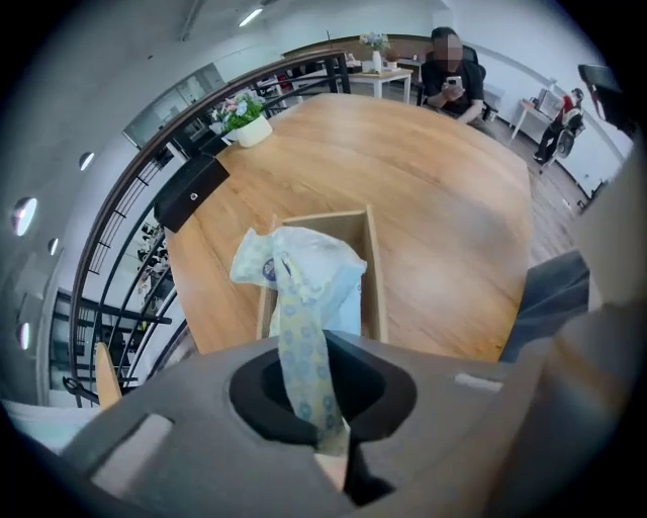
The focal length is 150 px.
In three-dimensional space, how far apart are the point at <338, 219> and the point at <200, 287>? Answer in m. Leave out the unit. 0.309
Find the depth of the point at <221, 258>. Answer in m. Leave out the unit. 0.284
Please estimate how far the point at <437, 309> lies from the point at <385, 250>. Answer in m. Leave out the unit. 0.115
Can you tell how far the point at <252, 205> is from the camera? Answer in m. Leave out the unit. 0.321
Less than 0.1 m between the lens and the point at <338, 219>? No.
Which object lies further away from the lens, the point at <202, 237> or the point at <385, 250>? point at <202, 237>
